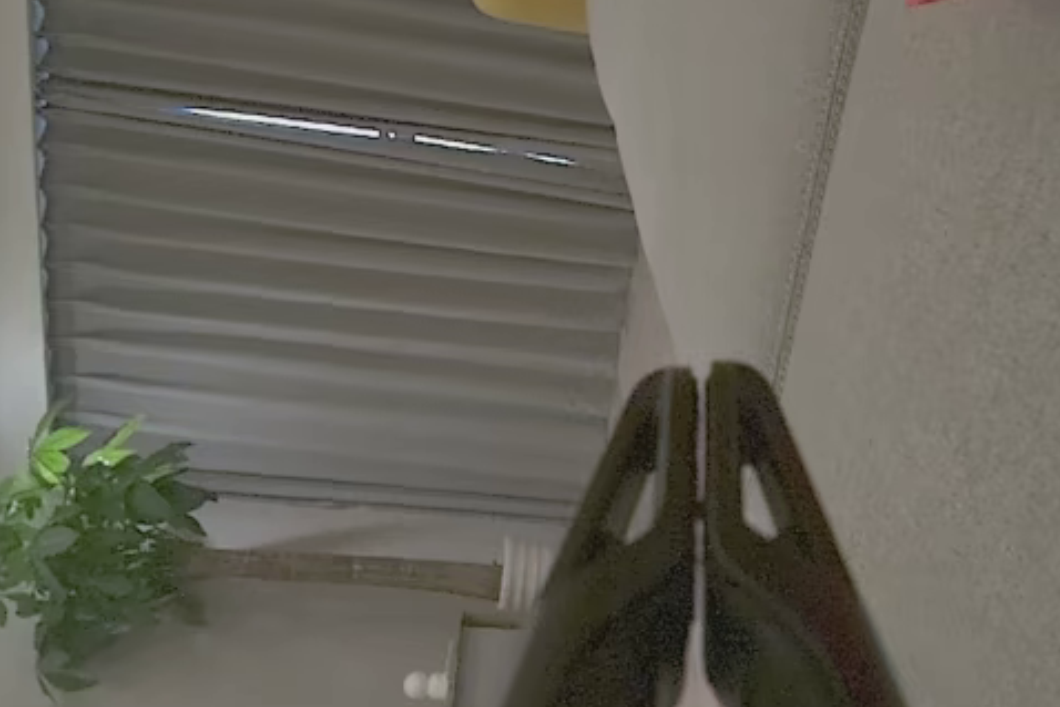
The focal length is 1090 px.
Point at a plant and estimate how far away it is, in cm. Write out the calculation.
Location: (80, 544)
Endpoints: (29, 444), (142, 624)
Size in pixels = √((142 − 29)² + (624 − 444)²) = 213 px
Physical size ≈ 65.4 cm
Distance from the camera = focal length × physical size ÷ size in pixels = 1090 × 65.4 ÷ 213 = 334.7 cm
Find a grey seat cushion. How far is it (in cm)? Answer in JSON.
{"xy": [721, 123], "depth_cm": 69.9}
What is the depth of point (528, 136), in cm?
378.0
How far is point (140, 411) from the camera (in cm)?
403.3
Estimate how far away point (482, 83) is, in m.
3.696
